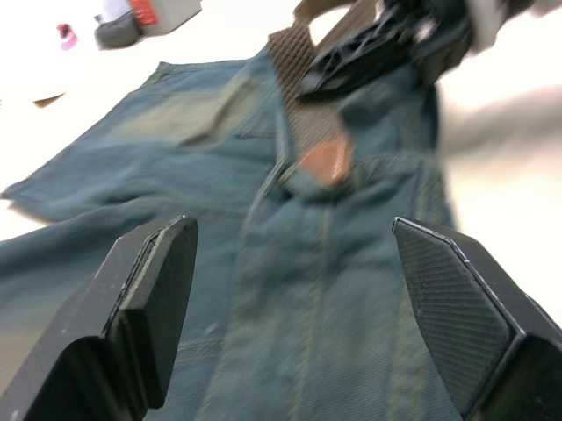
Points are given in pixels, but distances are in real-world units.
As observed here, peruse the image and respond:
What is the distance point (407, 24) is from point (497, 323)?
19.3cm

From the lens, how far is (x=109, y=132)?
35.4 cm

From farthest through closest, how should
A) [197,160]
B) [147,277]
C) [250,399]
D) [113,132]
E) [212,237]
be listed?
[113,132] > [197,160] > [212,237] > [250,399] > [147,277]

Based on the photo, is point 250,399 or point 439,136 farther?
point 439,136

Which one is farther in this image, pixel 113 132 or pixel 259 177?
pixel 113 132

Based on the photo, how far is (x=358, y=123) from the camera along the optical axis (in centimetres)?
22.8

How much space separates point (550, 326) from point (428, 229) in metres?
0.032

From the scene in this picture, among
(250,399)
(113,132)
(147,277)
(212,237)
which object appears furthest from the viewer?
(113,132)

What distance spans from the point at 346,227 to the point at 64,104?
0.466 metres

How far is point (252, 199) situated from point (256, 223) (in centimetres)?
2.2

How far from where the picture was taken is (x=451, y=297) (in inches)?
2.84

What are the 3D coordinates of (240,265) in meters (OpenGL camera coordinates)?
(-0.020, -0.029, -0.179)

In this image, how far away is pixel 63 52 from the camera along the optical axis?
0.554m

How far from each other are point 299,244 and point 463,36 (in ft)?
0.480

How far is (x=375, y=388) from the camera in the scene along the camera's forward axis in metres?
0.126

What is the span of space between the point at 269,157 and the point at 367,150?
65 mm

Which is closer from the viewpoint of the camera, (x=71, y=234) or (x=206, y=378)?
(x=206, y=378)

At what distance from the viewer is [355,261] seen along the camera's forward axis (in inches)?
6.55

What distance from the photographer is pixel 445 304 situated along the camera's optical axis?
0.245 ft

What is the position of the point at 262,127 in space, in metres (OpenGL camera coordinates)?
(-0.012, 0.063, -0.266)

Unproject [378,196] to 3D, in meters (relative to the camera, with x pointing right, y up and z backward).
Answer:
(0.055, 0.007, -0.188)

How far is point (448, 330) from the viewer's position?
0.244 ft

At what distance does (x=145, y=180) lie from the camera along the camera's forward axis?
0.266 meters
